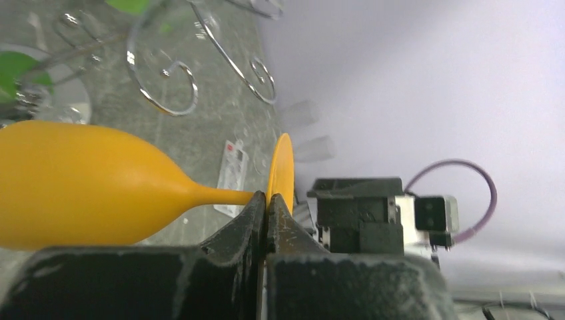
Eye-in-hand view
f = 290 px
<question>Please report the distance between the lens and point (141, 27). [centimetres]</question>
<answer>I'd say 56 centimetres.</answer>
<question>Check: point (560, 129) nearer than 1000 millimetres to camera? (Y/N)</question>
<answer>Y</answer>
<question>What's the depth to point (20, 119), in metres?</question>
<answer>I'd say 0.36 metres.</answer>
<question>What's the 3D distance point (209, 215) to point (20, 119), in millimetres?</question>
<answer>Roughly 348 millimetres in a straight line.</answer>
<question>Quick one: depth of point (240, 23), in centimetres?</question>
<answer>Around 85 centimetres.</answer>
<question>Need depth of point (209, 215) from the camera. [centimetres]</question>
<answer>The camera is 61 centimetres from point (209, 215).</answer>
